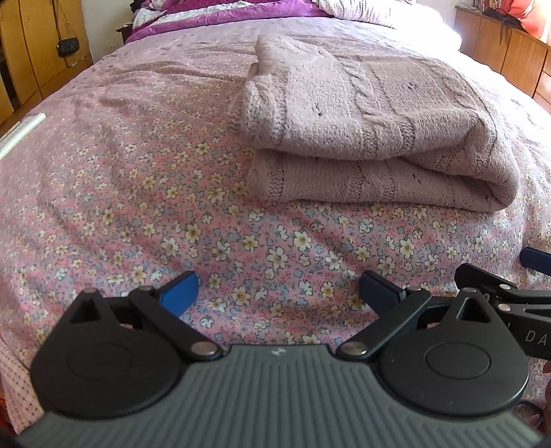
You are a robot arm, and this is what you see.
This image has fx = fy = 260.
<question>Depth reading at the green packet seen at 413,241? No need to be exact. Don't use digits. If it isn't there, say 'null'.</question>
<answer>null</answer>
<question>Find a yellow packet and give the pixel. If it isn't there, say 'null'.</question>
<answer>null</answer>
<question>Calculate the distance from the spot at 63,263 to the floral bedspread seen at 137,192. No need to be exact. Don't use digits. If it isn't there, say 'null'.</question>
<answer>Eight centimetres.</answer>
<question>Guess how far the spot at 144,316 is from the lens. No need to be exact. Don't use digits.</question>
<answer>Seven centimetres.</answer>
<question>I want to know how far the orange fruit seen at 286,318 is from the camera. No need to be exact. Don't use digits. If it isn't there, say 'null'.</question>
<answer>null</answer>
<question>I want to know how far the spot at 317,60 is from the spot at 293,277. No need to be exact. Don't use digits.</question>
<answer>Sixteen centimetres.</answer>
